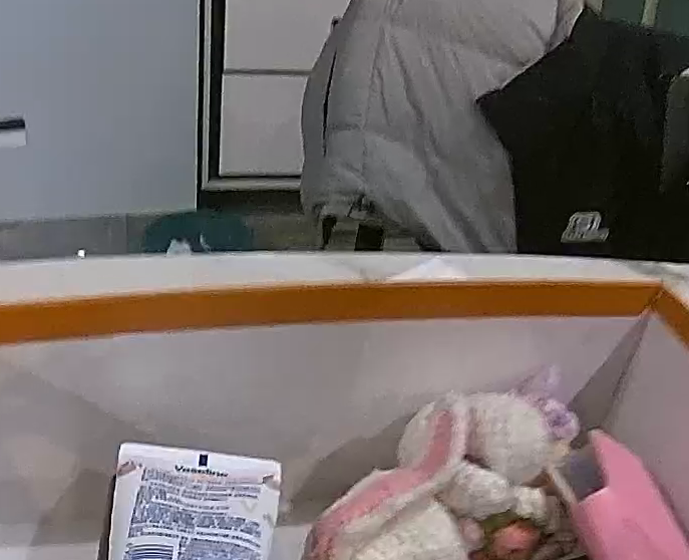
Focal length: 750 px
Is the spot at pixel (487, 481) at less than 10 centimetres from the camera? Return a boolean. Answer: False
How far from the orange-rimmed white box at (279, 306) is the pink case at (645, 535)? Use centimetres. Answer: Around 15.3 centimetres.
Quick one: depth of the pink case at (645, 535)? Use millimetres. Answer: I'd estimate 236 millimetres.
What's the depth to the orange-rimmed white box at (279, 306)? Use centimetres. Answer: Approximately 26.3 centimetres.
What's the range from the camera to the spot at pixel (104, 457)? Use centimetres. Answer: 27.4 centimetres from the camera.
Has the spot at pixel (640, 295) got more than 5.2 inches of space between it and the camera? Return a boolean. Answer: True
